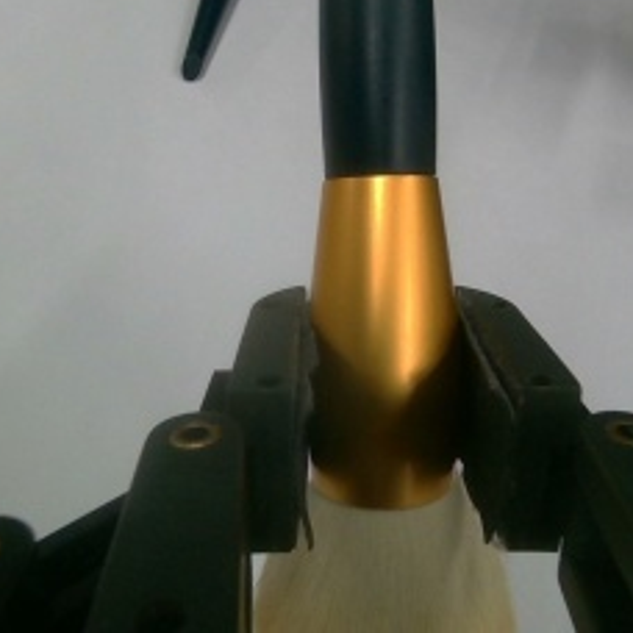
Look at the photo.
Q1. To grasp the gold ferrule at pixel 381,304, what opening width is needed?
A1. About 1.8 centimetres.

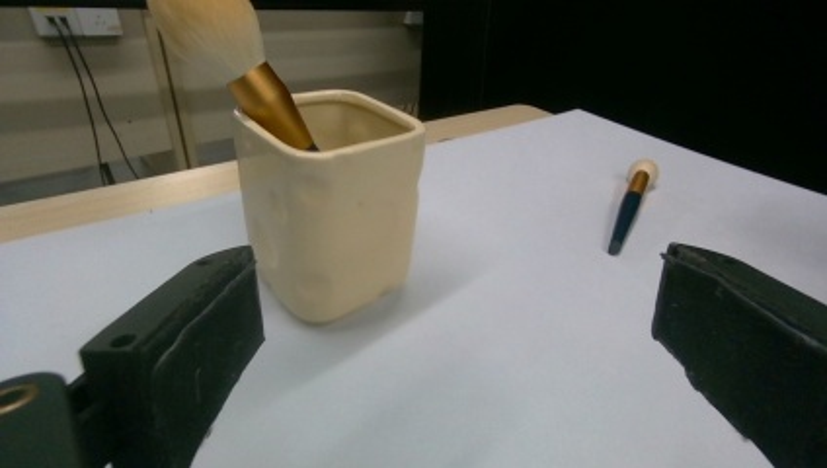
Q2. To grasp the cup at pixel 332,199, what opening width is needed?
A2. About 9.8 centimetres.

